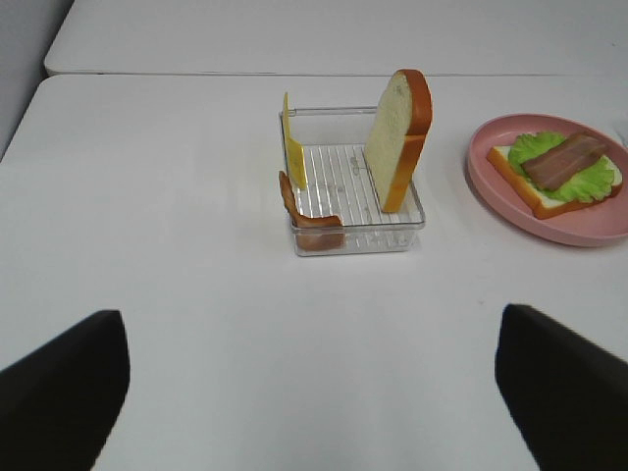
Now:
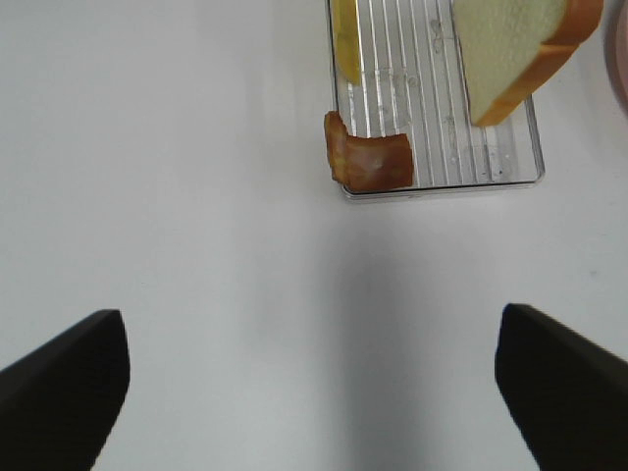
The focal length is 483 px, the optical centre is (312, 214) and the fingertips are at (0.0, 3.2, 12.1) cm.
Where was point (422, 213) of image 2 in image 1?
[351, 263]
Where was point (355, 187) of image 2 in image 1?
[303, 247]
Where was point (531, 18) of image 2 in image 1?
[399, 127]
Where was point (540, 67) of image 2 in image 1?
[408, 152]
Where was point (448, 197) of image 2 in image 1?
[369, 253]
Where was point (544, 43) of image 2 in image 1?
[406, 135]
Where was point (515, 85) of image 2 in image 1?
[399, 169]
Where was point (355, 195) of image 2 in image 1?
[304, 252]
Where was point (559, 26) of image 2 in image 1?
[411, 121]
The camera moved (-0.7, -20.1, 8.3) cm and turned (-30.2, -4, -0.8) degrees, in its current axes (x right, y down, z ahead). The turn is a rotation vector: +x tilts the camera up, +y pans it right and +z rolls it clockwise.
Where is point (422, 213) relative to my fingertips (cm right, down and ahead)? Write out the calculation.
Match in image 1: (351, 263)
Lens distortion: small
With the camera's turn undone = (351, 263) rotated by (30.2, 4, 0.8) degrees = (392, -5)
Shift in y = -5 - 213 = -218 px
Pixels from centre = -5 - 214 = -219 px
Depth = (focal length × move down - pixels from centre × move ahead) / shift = (483 × (-20.1) - (-219) × 8.3) / (-218) = (-9708.3 - (-1817.7)) / (-218) = -7890.6 / (-218) = 36.2 cm
Right of the camera = (x - centre x) × depth / focal length = (422 - 312) × 36.2 / 483 = 8.2 cm
Down from the camera = (y - centre y) × depth / focal length = (213 - 214) × 36.2 / 483 = -0.1 cm
From the fingertips = (right, down, depth) - fingertips = (8.2, -0.1, 36.2) - (0.0, 3.2, 12.1) = (8.2, -3.3, 24.1) cm
Between the fingers? no
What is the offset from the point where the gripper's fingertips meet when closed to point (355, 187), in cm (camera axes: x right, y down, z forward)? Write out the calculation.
Match in image 1: (303, 247)
Lens distortion: small
With the camera's turn undone = (303, 247) rotated by (30.2, 4, 0.8) degrees = (340, -25)
Shift in y = -25 - 187 = -212 px
Pixels from centre = -25 - 214 = -239 px
Depth = (focal length × move down - pixels from centre × move ahead) / shift = (483 × (-20.1) - (-239) × 8.3) / (-212) = (-9708.3 - (-1983.7)) / (-212) = -7724.6 / (-212) = 36.4 cm
Right of the camera = (x - centre x) × depth / focal length = (355 - 312) × 36.4 / 483 = 3.2 cm
Down from the camera = (y - centre y) × depth / focal length = (187 - 214) × 36.4 / 483 = -2.0 cm
From the fingertips = (right, down, depth) - fingertips = (3.2, -2.0, 36.4) - (0.0, 3.2, 12.1) = (3.2, -5.2, 24.3) cm
Between the fingers? no
